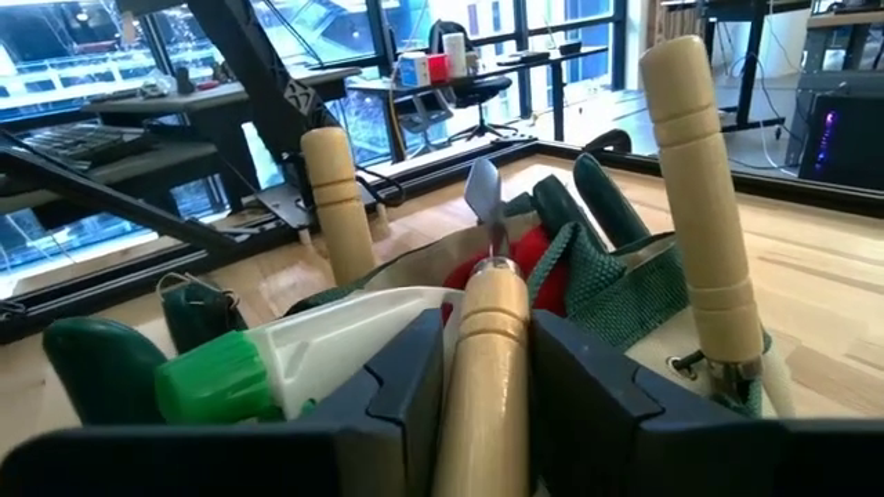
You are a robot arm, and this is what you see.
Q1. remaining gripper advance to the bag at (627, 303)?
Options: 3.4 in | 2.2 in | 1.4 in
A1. 1.4 in

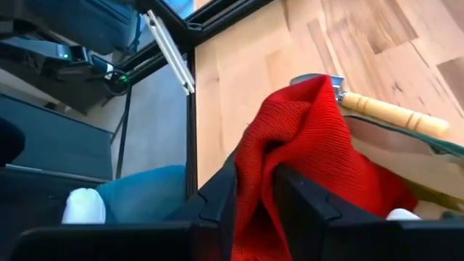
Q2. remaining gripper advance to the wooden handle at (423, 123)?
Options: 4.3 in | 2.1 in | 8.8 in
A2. 4.3 in

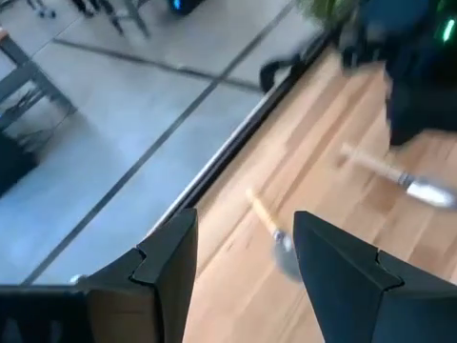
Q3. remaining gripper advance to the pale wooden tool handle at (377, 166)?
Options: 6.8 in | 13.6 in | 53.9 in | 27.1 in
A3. 13.6 in

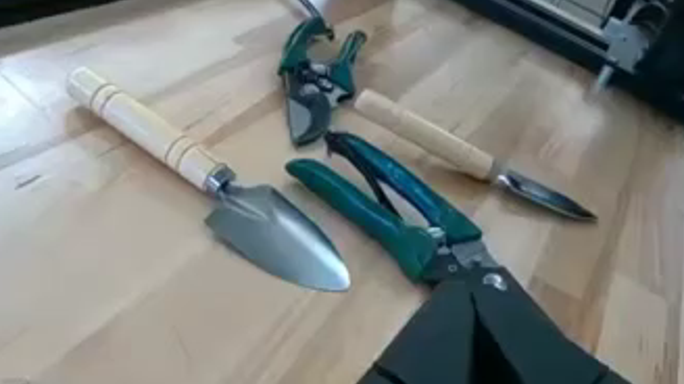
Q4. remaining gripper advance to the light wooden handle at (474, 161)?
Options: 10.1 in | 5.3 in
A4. 10.1 in

